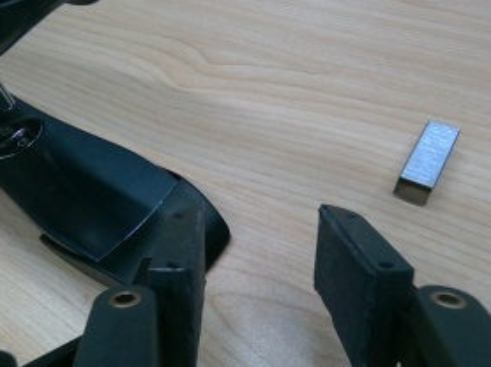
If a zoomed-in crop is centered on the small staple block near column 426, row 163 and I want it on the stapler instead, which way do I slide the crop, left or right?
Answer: Left
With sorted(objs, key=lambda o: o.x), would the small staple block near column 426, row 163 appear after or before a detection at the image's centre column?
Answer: After
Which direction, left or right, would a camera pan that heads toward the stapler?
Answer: Left
